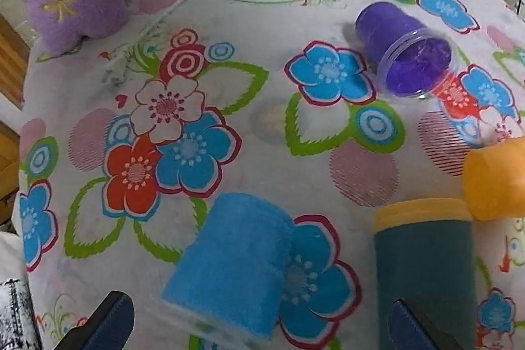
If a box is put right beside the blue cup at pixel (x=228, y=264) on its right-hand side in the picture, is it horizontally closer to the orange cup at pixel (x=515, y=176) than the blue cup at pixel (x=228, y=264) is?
Yes

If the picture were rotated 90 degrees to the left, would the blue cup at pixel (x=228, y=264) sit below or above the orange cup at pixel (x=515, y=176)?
Below

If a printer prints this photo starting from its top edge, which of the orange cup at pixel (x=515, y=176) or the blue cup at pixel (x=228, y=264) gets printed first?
The orange cup

